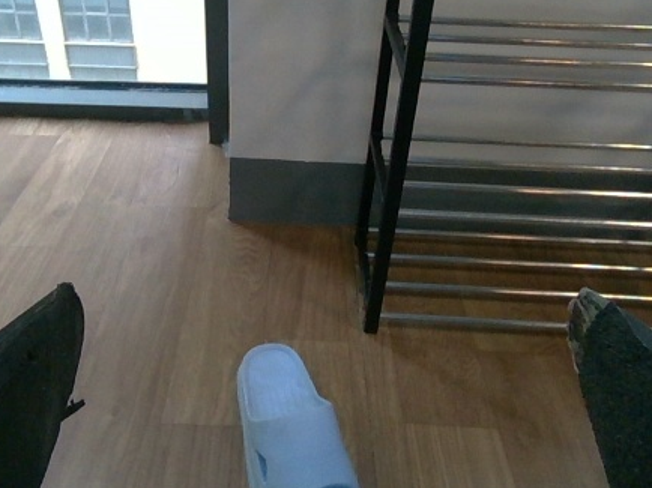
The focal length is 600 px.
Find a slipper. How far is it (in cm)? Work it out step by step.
Location: (302, 478)
Edge pixels: (247, 459), (339, 430)
Size in pixels = sqrt((339 - 247)**2 + (459 - 430)**2) = 96 px
Actual size ~ 9.3 cm
Depth = focal length * actual size / size in pixels = 600 * 9.3 / 96 = 58.1 cm
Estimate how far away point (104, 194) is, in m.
1.01
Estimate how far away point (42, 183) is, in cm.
104.7
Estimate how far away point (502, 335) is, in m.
0.74
